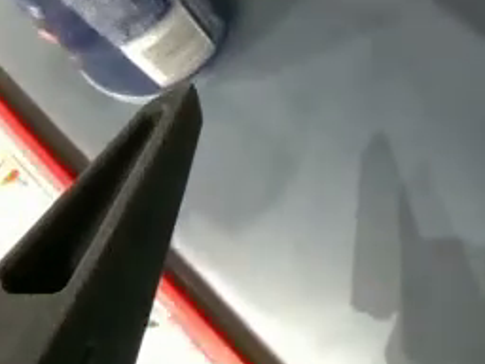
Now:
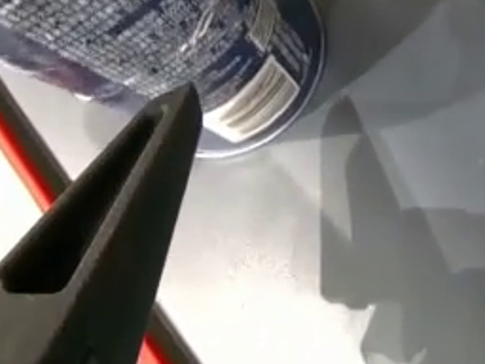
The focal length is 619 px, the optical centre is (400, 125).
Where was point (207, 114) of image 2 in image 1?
[133, 50]
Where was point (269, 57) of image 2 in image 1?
[180, 7]
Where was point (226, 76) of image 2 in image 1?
[143, 13]
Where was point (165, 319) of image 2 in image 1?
hidden
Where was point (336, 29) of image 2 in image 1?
[237, 2]
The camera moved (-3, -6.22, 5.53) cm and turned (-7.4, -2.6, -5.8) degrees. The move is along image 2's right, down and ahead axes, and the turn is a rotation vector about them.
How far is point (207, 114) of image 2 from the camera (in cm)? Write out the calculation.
In image 1: (133, 50)
Lens distortion: small
With the camera's turn undone = (133, 50) rotated by (7.4, 2.6, 5.8) degrees = (172, -56)
Shift in y = -56 − 114 = -170 px
Pixels from centre = -56 − 125 = -181 px
Depth = (focal length × move down − pixels from centre × move ahead) / shift = (619 × (-6.22) − (-181) × 5.53) / (-170) = (-3850.18 − (-1000.93)) / (-170) = -2849.25 / (-170) = 16.8 cm
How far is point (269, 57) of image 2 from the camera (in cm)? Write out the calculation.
In image 1: (180, 7)
Lens distortion: small
With the camera's turn undone = (180, 7) rotated by (7.4, 2.6, 5.8) degrees = (221, -97)
Shift in y = -97 − 57 = -154 px
Pixels from centre = -97 − 125 = -222 px
Depth = (focal length × move down − pixels from centre × move ahead) / shift = (619 × (-6.22) − (-222) × 5.53) / (-154) = (-3850.18 − (-1227.66)) / (-154) = -2622.52 / (-154) = 17.0 cm
